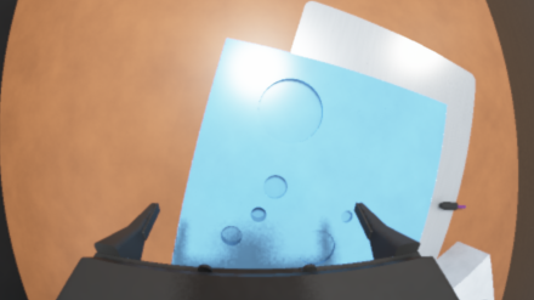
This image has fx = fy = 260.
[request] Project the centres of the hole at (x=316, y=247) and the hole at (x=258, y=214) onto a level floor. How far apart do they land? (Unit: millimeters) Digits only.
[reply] 56
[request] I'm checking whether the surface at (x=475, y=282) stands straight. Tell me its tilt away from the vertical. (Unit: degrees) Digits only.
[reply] 90
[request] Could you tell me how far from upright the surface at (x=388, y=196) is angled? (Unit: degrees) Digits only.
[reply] 90
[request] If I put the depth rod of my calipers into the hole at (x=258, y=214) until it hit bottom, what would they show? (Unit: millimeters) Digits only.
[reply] 15
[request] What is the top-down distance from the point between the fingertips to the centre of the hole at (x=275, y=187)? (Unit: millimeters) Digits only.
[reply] 15
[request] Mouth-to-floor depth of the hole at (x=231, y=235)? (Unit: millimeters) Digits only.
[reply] 9
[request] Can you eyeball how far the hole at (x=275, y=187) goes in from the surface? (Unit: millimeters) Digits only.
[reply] 7
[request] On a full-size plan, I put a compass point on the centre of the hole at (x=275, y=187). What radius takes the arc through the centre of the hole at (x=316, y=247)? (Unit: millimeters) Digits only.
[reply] 62
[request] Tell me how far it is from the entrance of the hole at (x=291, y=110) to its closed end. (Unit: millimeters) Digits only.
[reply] 4
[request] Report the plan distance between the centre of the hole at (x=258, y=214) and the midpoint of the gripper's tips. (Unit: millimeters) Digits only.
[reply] 21
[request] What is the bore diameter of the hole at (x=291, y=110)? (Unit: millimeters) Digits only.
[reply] 52
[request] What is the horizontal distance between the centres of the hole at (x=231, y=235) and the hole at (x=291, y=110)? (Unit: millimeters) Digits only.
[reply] 110
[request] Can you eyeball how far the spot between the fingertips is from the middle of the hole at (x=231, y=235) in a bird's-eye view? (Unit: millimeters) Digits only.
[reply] 43
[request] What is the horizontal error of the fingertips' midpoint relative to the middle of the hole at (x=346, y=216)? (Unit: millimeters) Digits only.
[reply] 78
